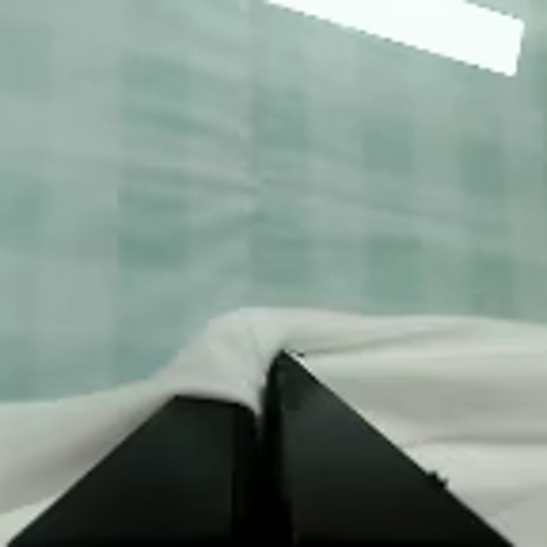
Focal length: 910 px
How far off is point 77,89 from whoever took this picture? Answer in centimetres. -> 47.6 cm
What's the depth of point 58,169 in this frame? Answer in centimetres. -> 46.0 cm
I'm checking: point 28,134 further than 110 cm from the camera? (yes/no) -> no
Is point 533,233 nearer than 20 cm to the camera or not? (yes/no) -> no
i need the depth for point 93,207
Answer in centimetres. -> 46.5 cm
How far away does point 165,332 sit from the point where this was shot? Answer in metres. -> 0.467 m
